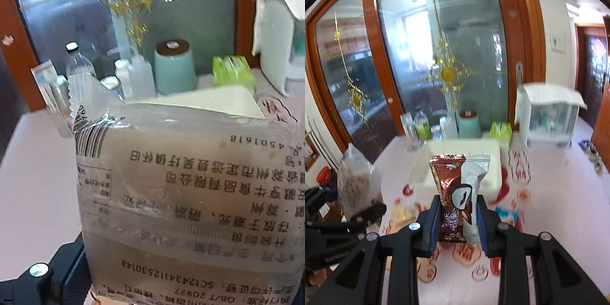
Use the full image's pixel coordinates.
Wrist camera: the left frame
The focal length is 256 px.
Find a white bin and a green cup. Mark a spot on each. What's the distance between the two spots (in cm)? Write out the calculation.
White bin: pixel (206, 101), depth ≈ 56.7 cm
Green cup: pixel (175, 68), depth ≈ 61.9 cm
Difference in the image plane ≈ 12.0 cm
Depth difference = 61.9 − 56.7 = 5.2 cm
Straight-line distance = √(difference in the image plane² + depth difference²) = √(12.0² + 5.2²) = 13.1 cm
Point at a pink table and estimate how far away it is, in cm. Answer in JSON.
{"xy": [36, 172], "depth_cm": 54.7}
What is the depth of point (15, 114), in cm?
82.8
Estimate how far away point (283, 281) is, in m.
0.07
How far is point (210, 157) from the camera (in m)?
0.07
